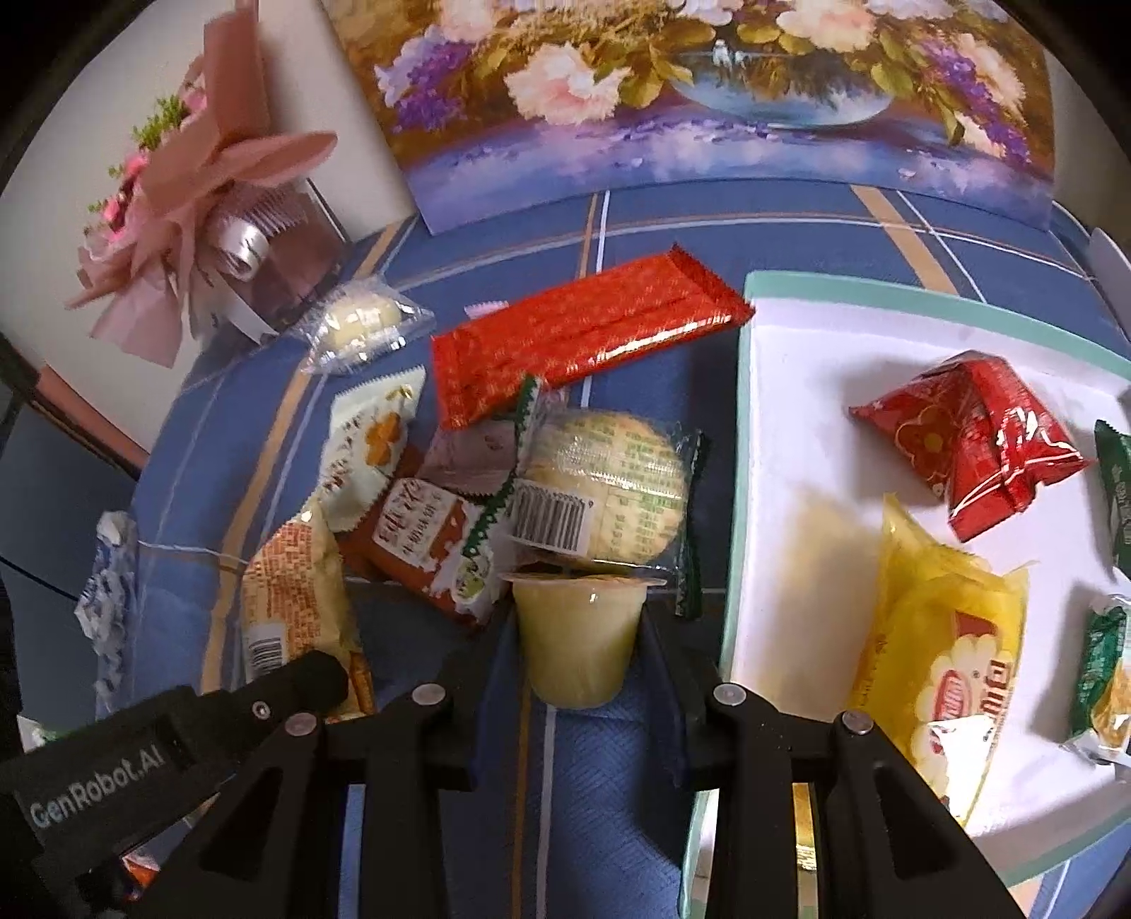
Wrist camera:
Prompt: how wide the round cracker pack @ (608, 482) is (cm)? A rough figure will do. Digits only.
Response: 5

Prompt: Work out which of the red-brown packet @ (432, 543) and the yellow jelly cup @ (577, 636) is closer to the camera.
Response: yellow jelly cup

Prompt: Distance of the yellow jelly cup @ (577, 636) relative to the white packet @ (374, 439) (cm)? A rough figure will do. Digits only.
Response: 14

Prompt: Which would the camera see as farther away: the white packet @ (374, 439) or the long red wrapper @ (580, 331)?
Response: white packet

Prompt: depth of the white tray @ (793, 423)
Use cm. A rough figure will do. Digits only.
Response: 15

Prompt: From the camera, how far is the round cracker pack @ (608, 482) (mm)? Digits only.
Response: 127

